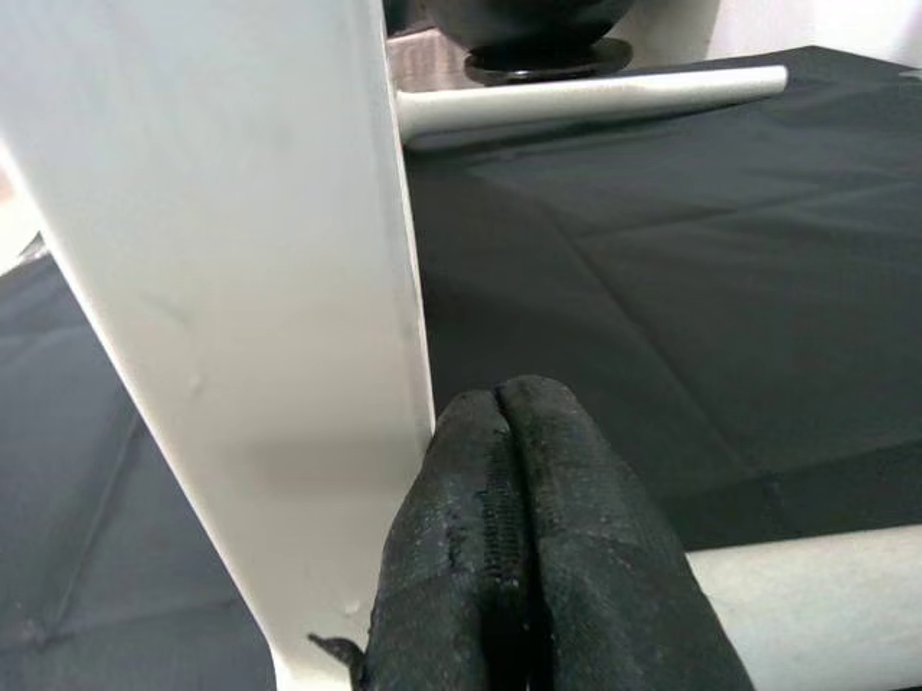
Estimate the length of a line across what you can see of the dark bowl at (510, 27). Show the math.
Real span ~ 30.3 cm
Edge pixels: (438, 27), (611, 27)
Span in the image = 611 - 438 = 173 px
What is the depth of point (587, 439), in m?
0.07
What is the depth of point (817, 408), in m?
0.24
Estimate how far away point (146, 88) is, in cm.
6.0
